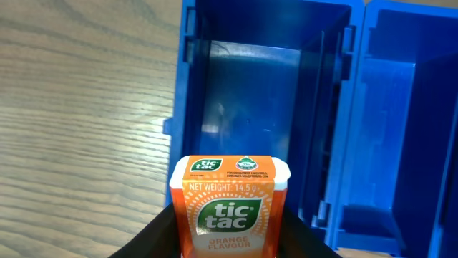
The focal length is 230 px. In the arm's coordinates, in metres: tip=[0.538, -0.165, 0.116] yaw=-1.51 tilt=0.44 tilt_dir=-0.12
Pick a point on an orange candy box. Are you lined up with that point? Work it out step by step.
Orange candy box: pixel (230, 204)
Going straight down, the gripper lands at: (224, 215)
Offset right in the picture ≈ 0.001 m
Offset up in the picture ≈ 0.012 m
Picture right, in the arm's axes = (cos(yaw), sin(yaw)) = (cos(-1.51), sin(-1.51)) = (0.061, -0.998)
Picture up, in the arm's axes = (-sin(yaw), cos(yaw)) = (0.998, 0.061)
Move = offset right × picture right + offset up × picture up = 0.001 × (0.061, -0.998) + 0.012 × (0.998, 0.061) = (0.012, 0.000) m
Target = tip + move = (0.538, -0.165) + (0.012, 0.000) = (0.550, -0.165) m
Distance to move = √(0.012² + 0.000²) = 0.012 m
Lined up (within 0.02 m)? 0.012 < 0.02, so yes
